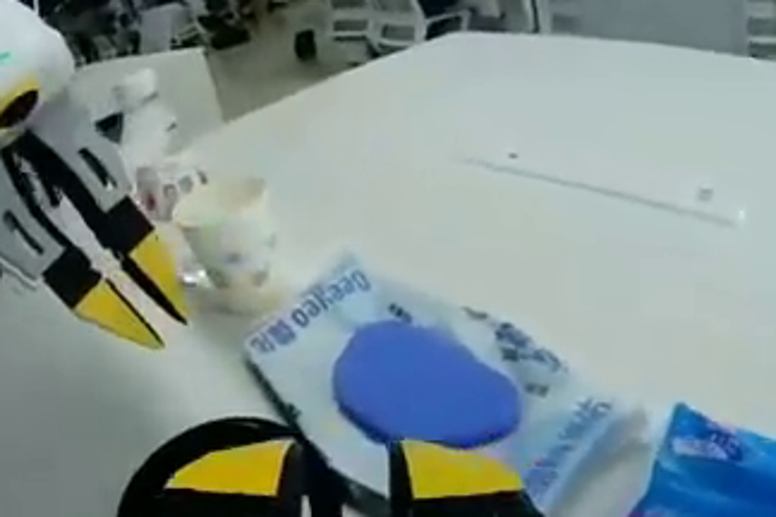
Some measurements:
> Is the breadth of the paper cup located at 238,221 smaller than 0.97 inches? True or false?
false
